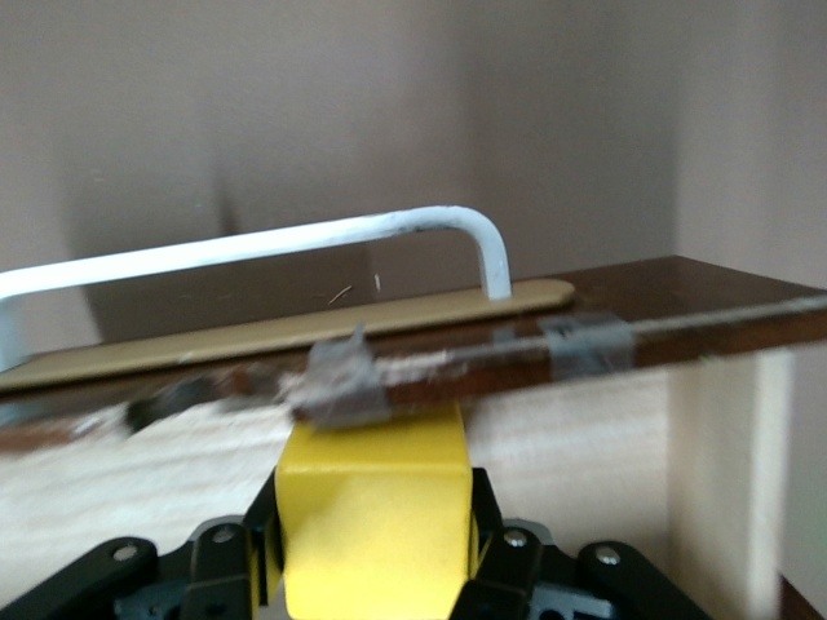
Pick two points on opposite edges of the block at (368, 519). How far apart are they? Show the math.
True size ≈ 4.8 cm
Endpoints: (282, 527), (470, 510)
Size in pixels = √((470 − 282)² + (527 − 510)²) = 189 px
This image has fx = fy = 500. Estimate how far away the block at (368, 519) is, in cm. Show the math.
Depth = focal length × true size ÷ size in pixels = 500 × 4.8 ÷ 189 = 12.7 cm
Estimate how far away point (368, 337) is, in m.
0.140
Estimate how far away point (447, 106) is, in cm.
27.6
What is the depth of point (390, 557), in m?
0.128
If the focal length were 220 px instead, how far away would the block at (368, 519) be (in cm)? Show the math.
Depth = focal length × true size ÷ size in pixels = 220 × 4.8 ÷ 189 = 5.6 cm
